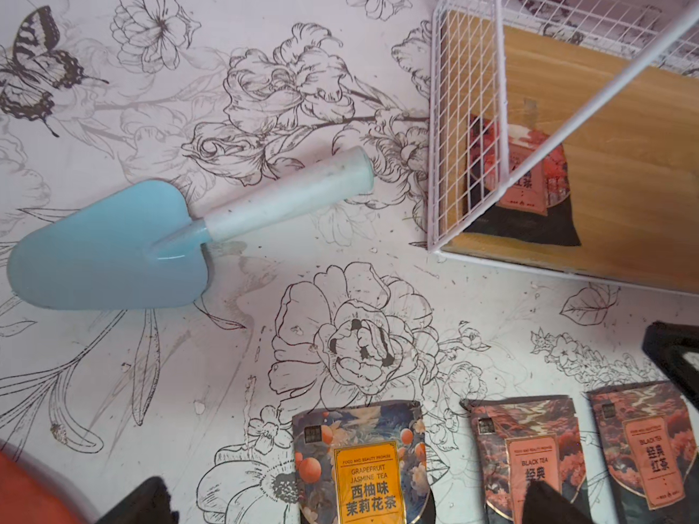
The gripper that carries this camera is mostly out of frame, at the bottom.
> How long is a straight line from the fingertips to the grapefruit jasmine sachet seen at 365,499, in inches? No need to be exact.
That's about 4 inches.
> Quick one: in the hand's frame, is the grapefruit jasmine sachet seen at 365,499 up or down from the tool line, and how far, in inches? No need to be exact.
It's 4 inches down.
